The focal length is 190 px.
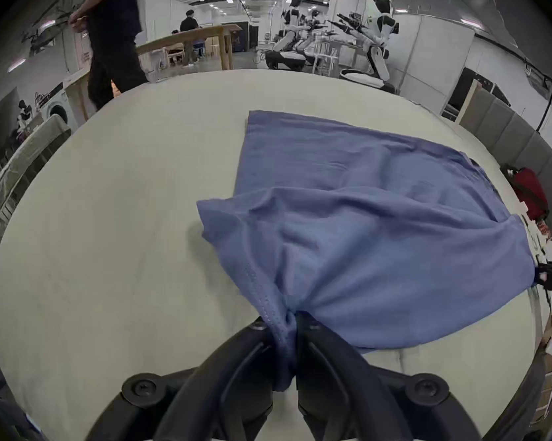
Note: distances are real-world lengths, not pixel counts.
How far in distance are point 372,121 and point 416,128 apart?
193mm

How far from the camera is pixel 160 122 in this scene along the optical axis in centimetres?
30.2

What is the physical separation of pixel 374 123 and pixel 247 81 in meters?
0.400

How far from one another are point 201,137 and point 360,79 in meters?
2.388

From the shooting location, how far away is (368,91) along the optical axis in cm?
57.4

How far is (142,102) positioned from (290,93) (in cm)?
46.3

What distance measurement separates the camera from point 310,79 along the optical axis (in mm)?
560

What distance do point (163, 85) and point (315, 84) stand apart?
58.9 centimetres

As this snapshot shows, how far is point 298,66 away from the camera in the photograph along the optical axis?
2.629 m

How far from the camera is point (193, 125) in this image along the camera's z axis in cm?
28.0

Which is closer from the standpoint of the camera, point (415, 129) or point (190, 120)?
point (190, 120)

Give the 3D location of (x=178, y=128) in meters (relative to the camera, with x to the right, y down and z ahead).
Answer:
(-0.170, -0.161, 0.277)

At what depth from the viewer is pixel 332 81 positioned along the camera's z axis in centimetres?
59.5

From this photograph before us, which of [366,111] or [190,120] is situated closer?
[190,120]

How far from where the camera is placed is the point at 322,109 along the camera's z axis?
1.128ft

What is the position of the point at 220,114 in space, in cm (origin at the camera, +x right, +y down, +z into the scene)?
(-10.5, -20.0, 30.8)

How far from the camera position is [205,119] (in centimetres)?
29.2

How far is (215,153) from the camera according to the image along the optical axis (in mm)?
229

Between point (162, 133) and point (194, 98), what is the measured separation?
193mm

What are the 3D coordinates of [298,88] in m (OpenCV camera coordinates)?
(0.060, -0.374, 0.447)
